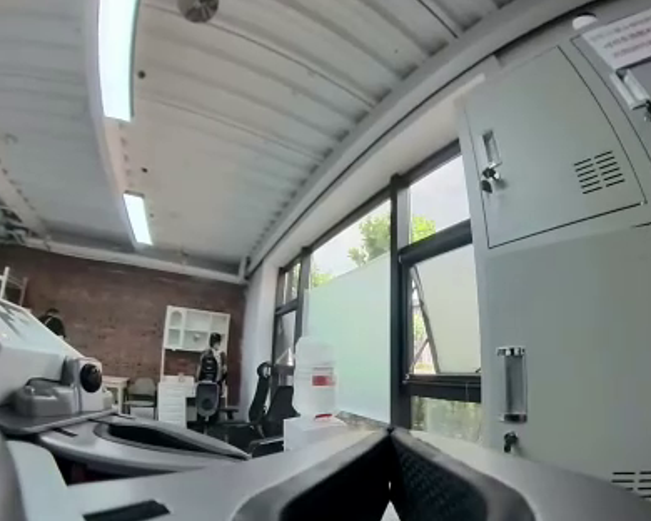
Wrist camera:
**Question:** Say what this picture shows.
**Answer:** It shows a low, tilted view of an indoor workspace with grey metal lockers, dark-framed windows, office chairs and a brick wall at the back.

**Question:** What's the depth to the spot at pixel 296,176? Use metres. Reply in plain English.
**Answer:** Approximately 2.52 meters.

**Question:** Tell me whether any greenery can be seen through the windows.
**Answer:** Yes, green leaves are visible outside.

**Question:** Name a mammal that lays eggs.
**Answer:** The platypus is a mammal that lays eggs.

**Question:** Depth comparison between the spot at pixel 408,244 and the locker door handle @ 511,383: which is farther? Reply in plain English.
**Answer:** The spot at pixel 408,244 is more distant.

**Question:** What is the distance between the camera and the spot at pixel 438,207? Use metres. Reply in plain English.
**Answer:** Approximately 1.54 meters.

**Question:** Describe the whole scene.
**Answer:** The room has a pale ribbed ceiling with bright rectangular lights, and a reddish-brown brick wall at the far end with a white shelving unit and desk in front of it. Dark-framed windows run along the right side, next to grey lockers with keys in their locks. Grey and black equipment fills the foreground, with dark office chairs and a clear container with a red label behind it.

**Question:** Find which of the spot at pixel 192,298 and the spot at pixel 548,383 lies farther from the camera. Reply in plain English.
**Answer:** My answer is the spot at pixel 192,298.

